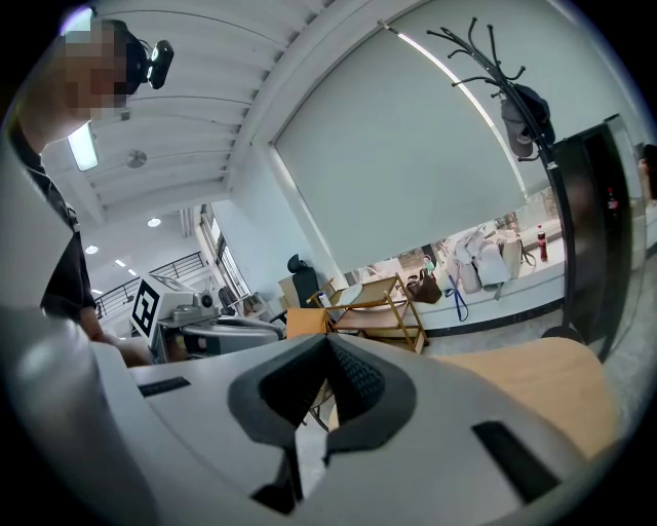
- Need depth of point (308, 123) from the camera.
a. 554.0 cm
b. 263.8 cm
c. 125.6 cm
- c
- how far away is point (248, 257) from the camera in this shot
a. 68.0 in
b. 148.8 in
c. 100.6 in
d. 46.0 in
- c
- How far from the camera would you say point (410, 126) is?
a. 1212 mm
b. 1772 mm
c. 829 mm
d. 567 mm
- c
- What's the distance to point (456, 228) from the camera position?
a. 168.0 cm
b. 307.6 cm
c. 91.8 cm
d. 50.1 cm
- c
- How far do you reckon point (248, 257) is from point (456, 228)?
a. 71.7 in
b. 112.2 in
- b
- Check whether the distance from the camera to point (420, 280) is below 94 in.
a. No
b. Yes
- b
